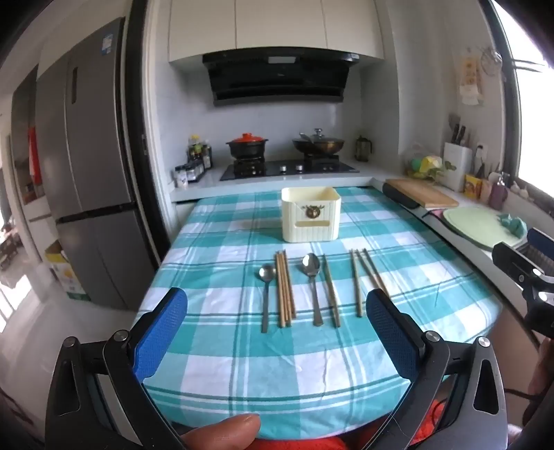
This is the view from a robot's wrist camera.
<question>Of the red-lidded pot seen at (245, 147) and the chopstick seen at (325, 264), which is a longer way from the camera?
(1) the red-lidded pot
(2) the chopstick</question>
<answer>(1) the red-lidded pot</answer>
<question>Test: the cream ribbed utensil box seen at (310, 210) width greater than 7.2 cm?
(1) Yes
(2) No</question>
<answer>(1) Yes</answer>
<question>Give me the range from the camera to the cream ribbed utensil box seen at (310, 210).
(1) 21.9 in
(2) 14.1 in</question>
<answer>(1) 21.9 in</answer>
